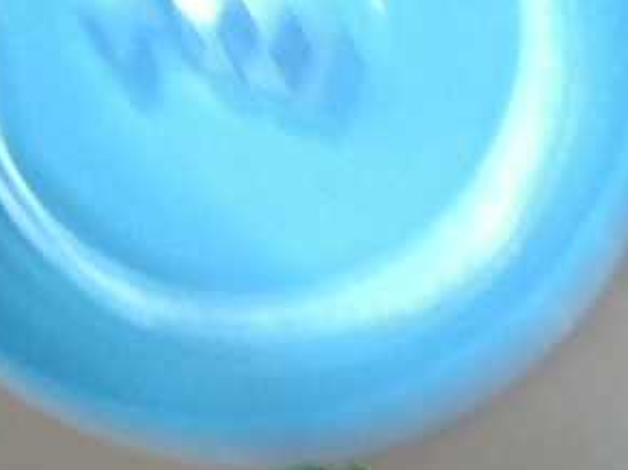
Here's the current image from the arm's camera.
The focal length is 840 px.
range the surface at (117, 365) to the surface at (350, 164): 7.7 centimeters
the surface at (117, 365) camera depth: 21.0 centimeters
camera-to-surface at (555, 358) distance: 21.9 centimeters
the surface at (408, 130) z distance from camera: 21.3 centimeters
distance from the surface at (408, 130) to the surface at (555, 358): 7.2 centimeters
